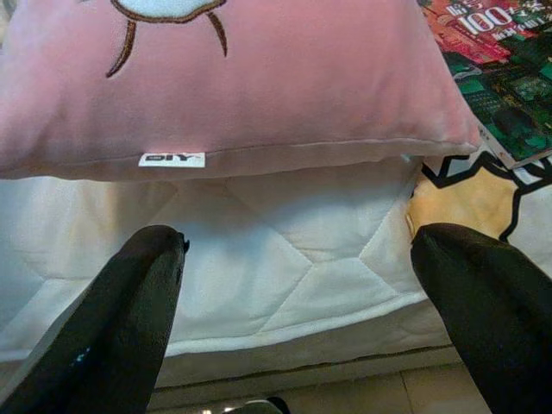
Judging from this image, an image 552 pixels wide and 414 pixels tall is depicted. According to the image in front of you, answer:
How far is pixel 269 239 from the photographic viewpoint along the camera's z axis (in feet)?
0.85

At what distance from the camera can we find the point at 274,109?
0.17 meters

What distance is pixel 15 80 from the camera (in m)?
0.15

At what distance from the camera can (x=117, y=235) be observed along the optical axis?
0.26m

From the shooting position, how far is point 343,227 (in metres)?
0.26

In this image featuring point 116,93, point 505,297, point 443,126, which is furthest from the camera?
point 443,126

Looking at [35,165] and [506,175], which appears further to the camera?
[506,175]

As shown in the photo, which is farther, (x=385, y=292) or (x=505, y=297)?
(x=385, y=292)

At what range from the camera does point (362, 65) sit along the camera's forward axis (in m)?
0.18

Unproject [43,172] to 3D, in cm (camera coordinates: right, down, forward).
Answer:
(-10.4, -1.5, 15.7)

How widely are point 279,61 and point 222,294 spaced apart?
16.4cm

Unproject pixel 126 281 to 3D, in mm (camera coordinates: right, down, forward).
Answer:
(-29, 15, 68)

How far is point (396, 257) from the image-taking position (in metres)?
0.27

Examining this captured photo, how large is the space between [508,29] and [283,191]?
253mm

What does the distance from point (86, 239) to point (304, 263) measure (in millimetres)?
160

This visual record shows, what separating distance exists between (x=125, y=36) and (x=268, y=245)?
0.16 meters

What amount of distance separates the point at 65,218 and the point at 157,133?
14.5 cm

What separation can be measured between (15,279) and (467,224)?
32.8 centimetres

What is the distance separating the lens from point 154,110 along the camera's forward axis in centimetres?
15.7

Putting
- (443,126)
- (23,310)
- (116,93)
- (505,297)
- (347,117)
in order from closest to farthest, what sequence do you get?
1. (505,297)
2. (116,93)
3. (347,117)
4. (443,126)
5. (23,310)

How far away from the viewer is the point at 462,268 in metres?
0.08

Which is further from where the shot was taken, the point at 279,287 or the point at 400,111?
the point at 279,287

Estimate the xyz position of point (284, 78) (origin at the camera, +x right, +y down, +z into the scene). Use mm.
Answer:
(4, -60, 166)
